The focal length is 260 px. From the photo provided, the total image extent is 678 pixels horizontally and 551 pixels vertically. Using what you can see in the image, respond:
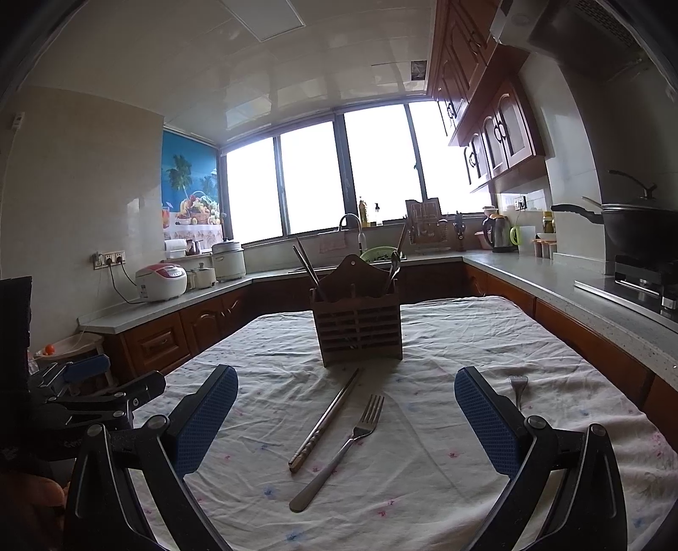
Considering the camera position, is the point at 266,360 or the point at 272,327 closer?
the point at 266,360

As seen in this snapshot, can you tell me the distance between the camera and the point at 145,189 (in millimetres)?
1368

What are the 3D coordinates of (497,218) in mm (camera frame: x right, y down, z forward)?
(974, -466, 1416)

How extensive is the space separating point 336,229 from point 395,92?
4.701 feet

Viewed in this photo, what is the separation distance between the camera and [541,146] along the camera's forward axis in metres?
0.732

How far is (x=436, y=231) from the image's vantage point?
1809 mm

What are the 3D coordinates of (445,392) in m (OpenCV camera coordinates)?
(0.135, 0.135, 0.313)

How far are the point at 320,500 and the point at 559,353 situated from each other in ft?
1.333

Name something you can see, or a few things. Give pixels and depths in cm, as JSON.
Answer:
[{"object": "tablecloth", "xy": [424, 488], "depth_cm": 17.0}, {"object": "kettle", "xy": [497, 227], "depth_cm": 141.2}]

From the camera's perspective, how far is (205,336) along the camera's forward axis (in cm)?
129.3

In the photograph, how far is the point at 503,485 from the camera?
0.143 metres

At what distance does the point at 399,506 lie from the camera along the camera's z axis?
0.156 metres

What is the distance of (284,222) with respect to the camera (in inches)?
95.85

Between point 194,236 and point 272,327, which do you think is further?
point 194,236

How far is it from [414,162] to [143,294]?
7.665ft

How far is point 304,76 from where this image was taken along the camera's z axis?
147.4cm

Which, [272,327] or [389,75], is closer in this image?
[272,327]

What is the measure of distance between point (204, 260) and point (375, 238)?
146.7 cm
